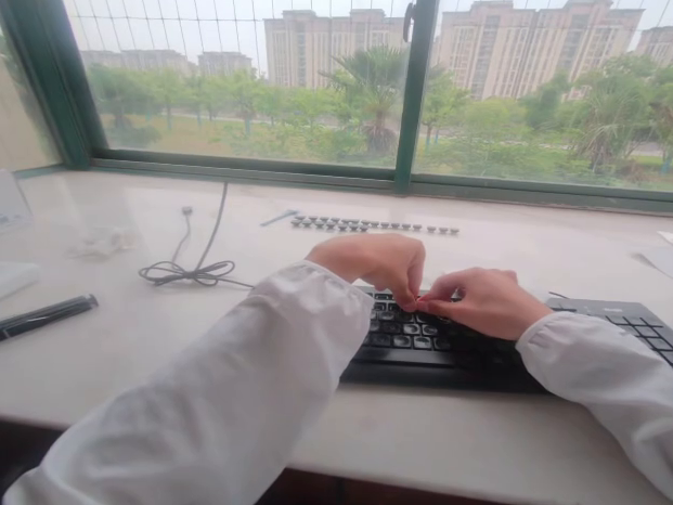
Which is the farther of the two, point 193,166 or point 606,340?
point 193,166

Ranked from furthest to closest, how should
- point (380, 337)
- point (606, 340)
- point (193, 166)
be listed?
point (193, 166), point (380, 337), point (606, 340)

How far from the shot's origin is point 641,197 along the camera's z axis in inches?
29.32

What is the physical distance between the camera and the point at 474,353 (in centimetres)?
30.6

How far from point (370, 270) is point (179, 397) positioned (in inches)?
6.19

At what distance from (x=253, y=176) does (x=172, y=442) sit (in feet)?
2.808

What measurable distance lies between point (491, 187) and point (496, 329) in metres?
0.666

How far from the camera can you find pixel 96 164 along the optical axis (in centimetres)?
104.6

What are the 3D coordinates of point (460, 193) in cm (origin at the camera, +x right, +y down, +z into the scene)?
(32.4, -20.4, 82.8)

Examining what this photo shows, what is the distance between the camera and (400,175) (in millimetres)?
802

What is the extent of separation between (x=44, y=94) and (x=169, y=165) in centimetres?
36.2

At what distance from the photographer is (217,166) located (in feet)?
3.162

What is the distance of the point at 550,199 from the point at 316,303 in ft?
2.743

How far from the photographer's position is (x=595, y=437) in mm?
242

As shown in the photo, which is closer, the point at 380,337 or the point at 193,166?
the point at 380,337

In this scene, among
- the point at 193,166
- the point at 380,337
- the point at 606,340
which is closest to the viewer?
the point at 606,340

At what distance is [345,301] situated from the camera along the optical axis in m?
0.244

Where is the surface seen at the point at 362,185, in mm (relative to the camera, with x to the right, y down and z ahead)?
(73, -240, 888)

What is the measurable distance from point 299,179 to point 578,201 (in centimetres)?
74.4

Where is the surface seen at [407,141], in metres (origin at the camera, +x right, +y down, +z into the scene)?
(0.165, -0.342, 0.740)

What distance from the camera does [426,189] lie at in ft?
2.753

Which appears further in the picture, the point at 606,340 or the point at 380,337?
the point at 380,337

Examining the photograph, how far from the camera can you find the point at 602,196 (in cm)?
75.5
